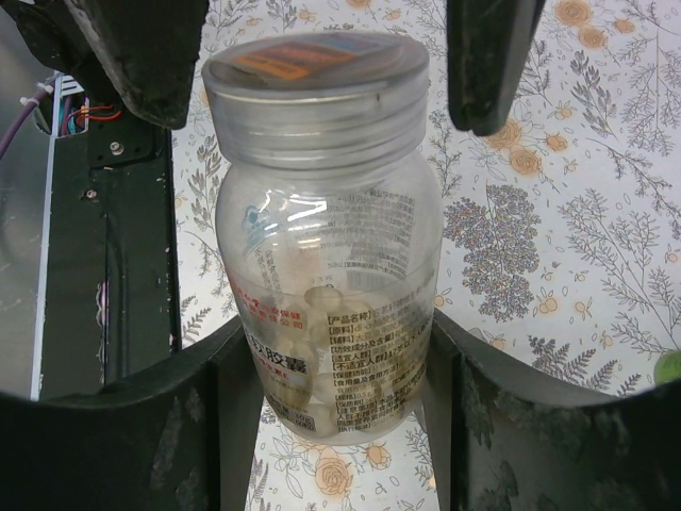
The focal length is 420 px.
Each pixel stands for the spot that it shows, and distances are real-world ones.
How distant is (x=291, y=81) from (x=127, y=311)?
382 mm

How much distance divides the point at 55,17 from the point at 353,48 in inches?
15.23

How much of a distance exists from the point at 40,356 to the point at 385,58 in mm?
433

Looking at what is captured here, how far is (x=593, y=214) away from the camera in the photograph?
0.38 m

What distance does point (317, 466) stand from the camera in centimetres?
33.1

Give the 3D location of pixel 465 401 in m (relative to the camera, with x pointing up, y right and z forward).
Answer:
(-0.030, 0.025, 0.087)

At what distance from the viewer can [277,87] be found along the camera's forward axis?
0.199 feet

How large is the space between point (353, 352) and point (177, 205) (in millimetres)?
375

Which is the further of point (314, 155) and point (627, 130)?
point (627, 130)

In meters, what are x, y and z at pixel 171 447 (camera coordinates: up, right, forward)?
(-0.030, -0.028, 0.066)

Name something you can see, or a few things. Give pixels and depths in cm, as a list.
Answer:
- floral bench (596, 213): 38.2 cm
- pill bottle (330, 266): 7.7 cm
- screw cap (313, 85): 6.0 cm

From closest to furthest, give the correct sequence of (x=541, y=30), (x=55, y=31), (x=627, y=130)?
(x=55, y=31) → (x=627, y=130) → (x=541, y=30)

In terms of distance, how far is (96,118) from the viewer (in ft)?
1.47

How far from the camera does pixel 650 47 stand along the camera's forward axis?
1.436ft

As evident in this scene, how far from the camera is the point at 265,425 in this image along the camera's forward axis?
13.53 inches

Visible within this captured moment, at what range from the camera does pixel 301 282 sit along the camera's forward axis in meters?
0.08

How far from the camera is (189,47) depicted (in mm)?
80

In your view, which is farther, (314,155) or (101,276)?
(101,276)
